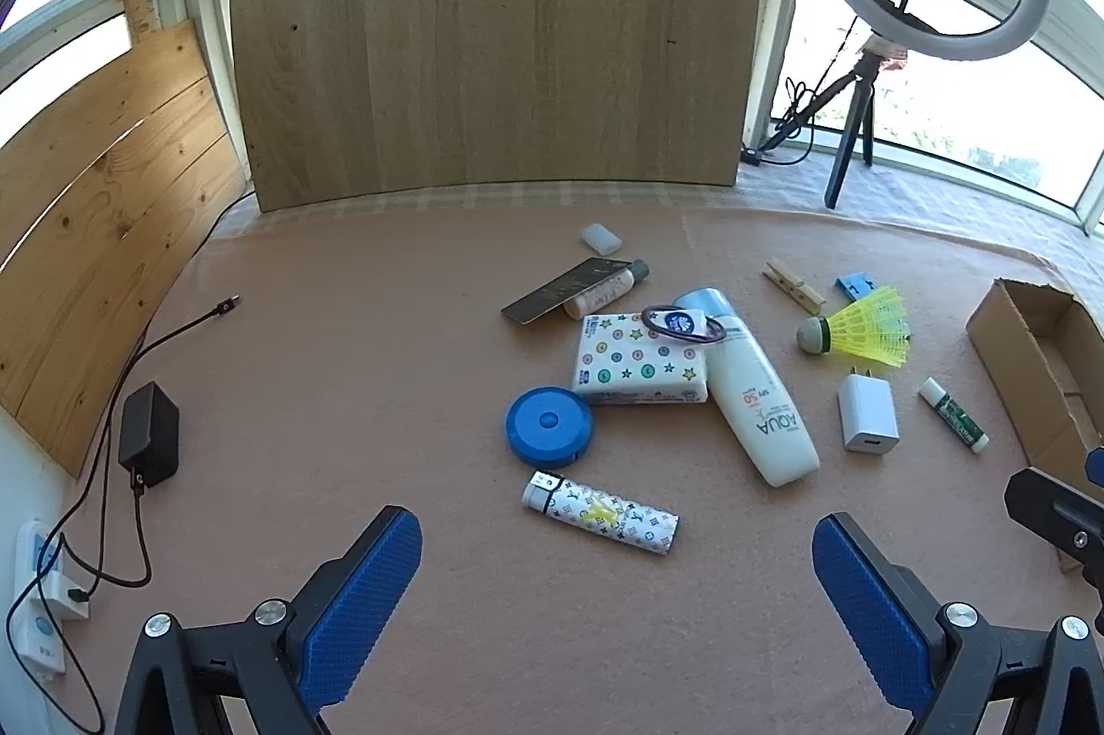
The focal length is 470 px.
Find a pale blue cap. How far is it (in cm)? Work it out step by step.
Position in the image: (712, 296)
Endpoints: (674, 300), (729, 302)
Apparent span = sqrt((729 - 674)^2 + (302 - 300)^2) = 55 px
True span ≈ 3.8 cm
Distance from the camera = focal length * true span / apparent span = 470 * 3.8 / 55 = 32.5 cm
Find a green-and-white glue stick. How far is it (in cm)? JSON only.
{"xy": [933, 393], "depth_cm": 29.6}
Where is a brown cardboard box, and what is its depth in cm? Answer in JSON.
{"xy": [1015, 327], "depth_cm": 28.8}
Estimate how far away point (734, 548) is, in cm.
23.5
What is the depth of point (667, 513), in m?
0.237
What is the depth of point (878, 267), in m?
0.401
